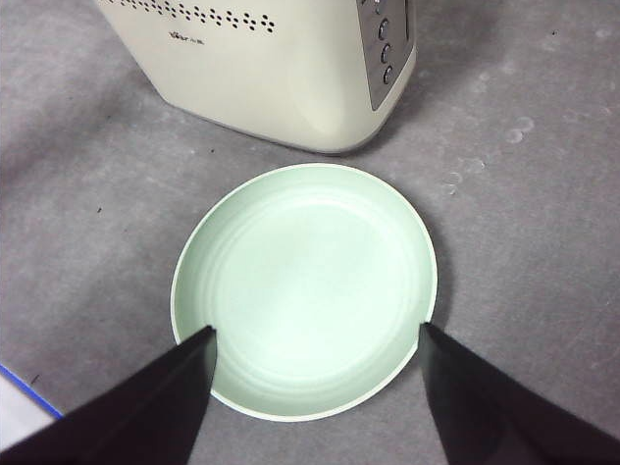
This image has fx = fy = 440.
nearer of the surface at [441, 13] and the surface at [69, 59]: The surface at [441, 13]
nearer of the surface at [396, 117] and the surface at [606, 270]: The surface at [606, 270]
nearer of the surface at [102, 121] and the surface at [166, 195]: The surface at [166, 195]
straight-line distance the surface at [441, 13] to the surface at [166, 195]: 0.337 meters
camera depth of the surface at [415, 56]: 0.399 meters
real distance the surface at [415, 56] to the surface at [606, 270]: 0.236 meters
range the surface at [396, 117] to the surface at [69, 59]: 0.432 meters
